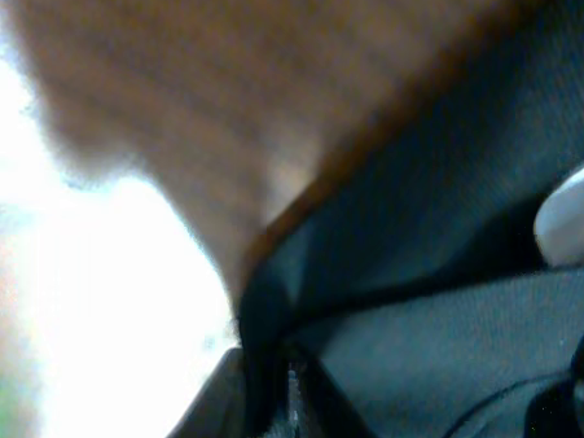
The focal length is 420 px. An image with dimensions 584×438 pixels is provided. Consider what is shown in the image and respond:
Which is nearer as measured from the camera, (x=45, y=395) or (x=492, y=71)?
(x=492, y=71)

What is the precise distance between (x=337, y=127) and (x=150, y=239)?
0.134 feet

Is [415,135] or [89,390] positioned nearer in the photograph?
[415,135]

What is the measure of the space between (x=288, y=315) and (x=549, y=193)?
0.06 meters

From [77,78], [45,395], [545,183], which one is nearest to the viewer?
[77,78]

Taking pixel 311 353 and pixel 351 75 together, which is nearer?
pixel 351 75

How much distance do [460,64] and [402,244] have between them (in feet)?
0.12

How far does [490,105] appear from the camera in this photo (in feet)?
0.24

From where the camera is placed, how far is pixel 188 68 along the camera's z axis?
6.1cm

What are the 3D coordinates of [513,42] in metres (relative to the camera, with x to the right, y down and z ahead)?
(0.034, -0.028, 0.067)

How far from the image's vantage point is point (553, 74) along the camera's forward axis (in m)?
0.07

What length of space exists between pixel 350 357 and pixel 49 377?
2.97 inches

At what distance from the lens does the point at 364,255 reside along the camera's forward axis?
0.290 feet

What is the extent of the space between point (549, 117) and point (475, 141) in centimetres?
1.3

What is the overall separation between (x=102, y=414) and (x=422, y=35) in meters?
0.12

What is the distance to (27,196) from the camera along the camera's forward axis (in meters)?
0.07

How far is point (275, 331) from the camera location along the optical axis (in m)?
0.10

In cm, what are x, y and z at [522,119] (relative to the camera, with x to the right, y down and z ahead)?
(3.9, -1.7, 7.4)

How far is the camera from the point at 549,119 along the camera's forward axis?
0.244 ft

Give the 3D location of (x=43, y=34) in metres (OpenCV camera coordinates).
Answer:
(-0.034, -0.025, 0.055)

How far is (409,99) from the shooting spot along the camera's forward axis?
71 millimetres

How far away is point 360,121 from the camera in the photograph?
0.237 ft

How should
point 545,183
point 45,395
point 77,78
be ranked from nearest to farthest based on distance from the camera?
point 77,78 < point 545,183 < point 45,395
